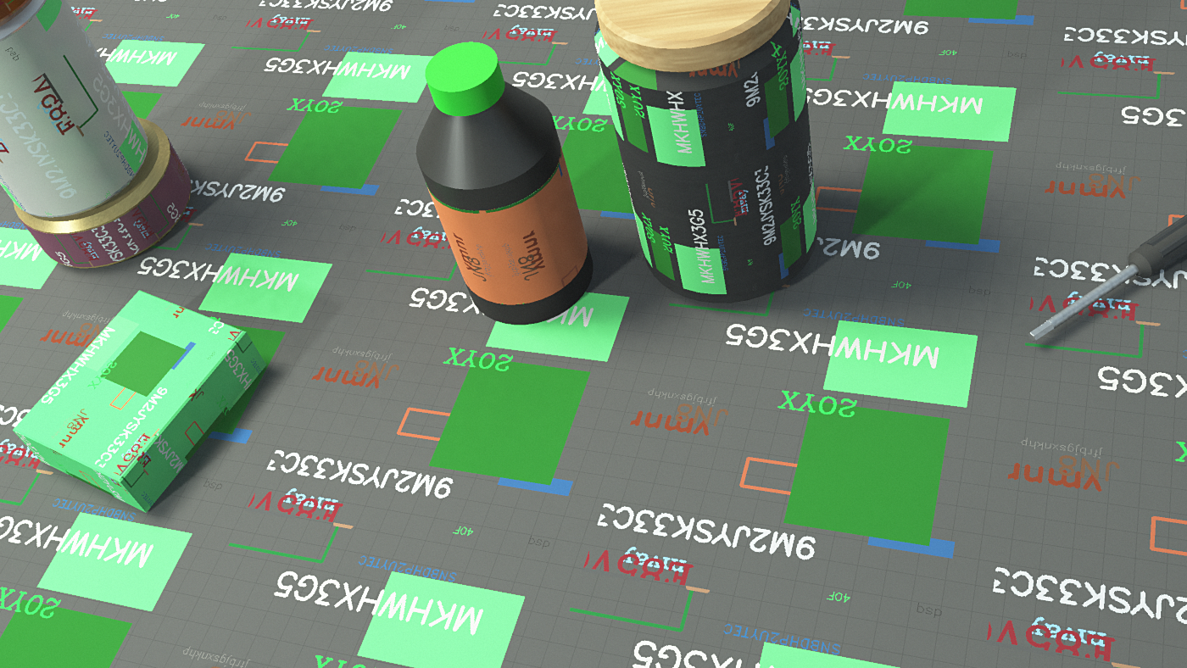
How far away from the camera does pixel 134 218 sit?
2.227ft

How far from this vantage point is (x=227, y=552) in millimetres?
571

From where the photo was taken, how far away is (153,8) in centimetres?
83.7

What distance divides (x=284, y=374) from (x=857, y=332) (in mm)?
264

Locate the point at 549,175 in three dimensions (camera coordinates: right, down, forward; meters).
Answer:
(-0.018, -0.067, 0.566)

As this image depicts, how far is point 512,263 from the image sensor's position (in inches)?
23.10

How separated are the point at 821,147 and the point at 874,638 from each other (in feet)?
0.854

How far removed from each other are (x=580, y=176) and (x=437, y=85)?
0.496 ft

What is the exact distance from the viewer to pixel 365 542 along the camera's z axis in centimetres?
56.2

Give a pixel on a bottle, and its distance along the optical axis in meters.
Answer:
[502, 190], 0.553 meters

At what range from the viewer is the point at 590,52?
0.733 metres

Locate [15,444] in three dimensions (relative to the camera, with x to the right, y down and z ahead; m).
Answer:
(-0.272, 0.052, 0.632)

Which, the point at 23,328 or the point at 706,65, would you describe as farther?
the point at 23,328

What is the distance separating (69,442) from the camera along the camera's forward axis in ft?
1.936

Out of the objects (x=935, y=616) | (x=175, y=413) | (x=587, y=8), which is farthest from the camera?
(x=587, y=8)

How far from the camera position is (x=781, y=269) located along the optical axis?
59.1cm

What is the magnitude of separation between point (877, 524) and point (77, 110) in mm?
413

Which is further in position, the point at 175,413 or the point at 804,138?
the point at 175,413
